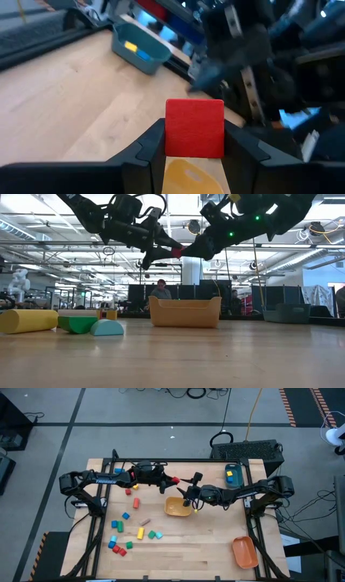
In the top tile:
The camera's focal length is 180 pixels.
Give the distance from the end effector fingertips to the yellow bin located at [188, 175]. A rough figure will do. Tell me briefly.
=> Roughly 0.20 metres.
